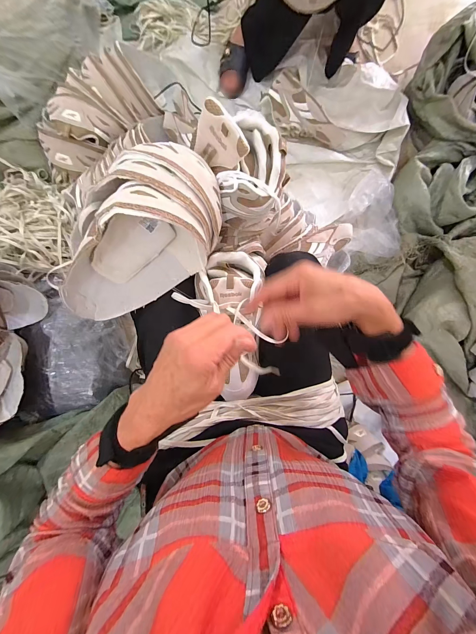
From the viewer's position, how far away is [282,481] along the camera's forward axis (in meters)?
0.232

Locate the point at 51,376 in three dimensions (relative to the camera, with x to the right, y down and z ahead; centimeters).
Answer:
(-44.8, 14.2, 62.0)

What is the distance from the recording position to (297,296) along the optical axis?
0.266m

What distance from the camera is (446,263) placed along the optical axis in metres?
0.723

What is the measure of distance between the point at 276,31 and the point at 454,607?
1.141 m

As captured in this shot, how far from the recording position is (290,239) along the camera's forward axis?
59.3cm

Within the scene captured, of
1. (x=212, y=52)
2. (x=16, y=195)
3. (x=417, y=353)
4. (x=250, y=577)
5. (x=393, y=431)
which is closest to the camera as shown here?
(x=250, y=577)

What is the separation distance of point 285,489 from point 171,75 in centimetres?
114.3

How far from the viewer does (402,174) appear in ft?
2.574

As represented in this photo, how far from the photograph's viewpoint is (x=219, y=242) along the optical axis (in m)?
0.502

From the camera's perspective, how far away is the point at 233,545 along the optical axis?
194mm

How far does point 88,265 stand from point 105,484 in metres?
0.286

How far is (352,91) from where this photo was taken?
78.3cm

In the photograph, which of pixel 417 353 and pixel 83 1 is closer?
pixel 417 353

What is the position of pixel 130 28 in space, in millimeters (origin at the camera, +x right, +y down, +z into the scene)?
(-366, -984, 881)

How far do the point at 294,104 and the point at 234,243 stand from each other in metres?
0.543

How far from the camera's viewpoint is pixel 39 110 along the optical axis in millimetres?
704

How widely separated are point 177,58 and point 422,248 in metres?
0.990

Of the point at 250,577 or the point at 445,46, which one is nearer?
the point at 250,577

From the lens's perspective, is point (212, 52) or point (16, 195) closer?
point (16, 195)

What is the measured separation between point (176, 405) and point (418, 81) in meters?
1.097

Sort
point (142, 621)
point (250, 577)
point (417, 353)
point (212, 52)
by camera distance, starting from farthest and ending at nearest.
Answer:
point (212, 52), point (417, 353), point (250, 577), point (142, 621)

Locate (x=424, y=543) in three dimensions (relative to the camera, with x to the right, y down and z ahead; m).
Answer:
(0.126, 0.153, 0.175)
